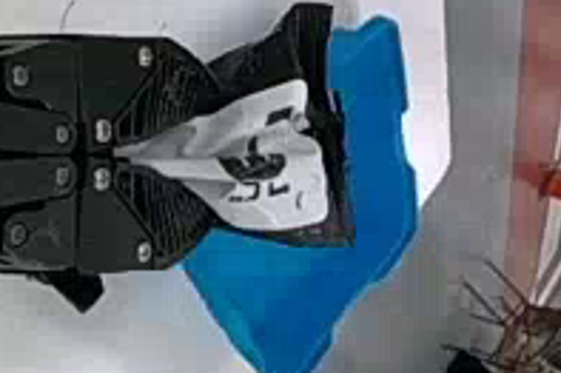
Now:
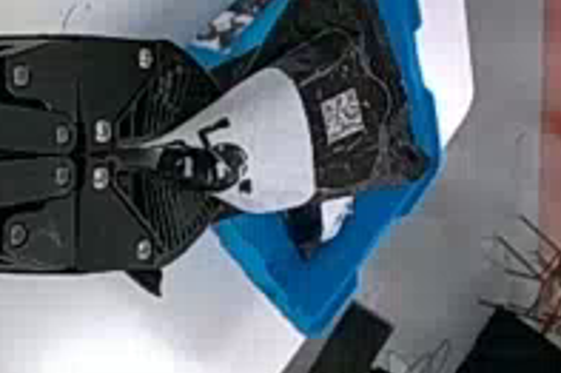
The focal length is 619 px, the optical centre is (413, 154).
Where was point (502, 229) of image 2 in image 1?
[469, 274]
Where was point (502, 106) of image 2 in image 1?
[475, 153]
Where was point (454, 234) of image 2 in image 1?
[421, 277]
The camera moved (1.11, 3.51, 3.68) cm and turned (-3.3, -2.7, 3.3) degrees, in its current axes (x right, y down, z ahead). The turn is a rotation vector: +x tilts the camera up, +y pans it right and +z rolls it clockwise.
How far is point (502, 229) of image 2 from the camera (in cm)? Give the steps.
Same point in image 1: (469, 274)
Lens distortion: small
Corrected for the turn = (469, 274) rotated by (3.3, 2.7, -3.3) degrees = (504, 234)
Shift in y = 234 - 229 = 5 px, too small to triangulate
Depth ~ 430.0 cm
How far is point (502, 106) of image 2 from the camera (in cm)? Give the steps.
Same point in image 1: (475, 153)
Lens distortion: small
Corrected for the turn = (475, 153) rotated by (3.3, 2.7, -3.3) degrees = (504, 113)
Shift in y = 113 - 106 = 7 px, too small to triangulate
Depth ~ 339.2 cm
